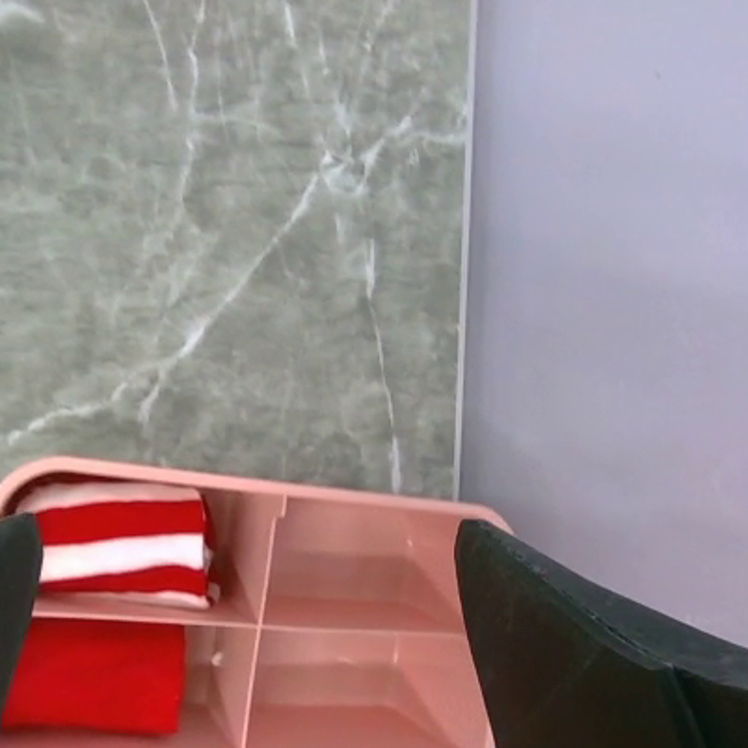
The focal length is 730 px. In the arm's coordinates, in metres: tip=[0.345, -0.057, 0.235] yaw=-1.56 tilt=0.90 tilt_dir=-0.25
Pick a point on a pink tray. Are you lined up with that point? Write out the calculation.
Pink tray: pixel (332, 739)
Going straight down, the gripper lands at: (146, 483)
Offset right in the picture ≈ 0.094 m
Offset up in the picture ≈ -0.128 m
Picture right, in the arm's axes = (cos(yaw), sin(yaw)) = (cos(-1.56), sin(-1.56)) = (0.011, -1.000)
Picture up, in the arm's axes = (-sin(yaw), cos(yaw)) = (1.000, 0.011)
Move = offset right × picture right + offset up × picture up = 0.094 × (0.011, -1.000) + (-0.128) × (1.000, 0.011) = (-0.127, -0.095) m
Goal = tip + move = (0.345, -0.057) + (-0.127, -0.095) = (0.218, -0.152) m
Distance to move = √((-0.127)² + (-0.095)²) = 0.159 m
Lined up (within 0.02 m)? 0.159 ≥ 0.02, so no
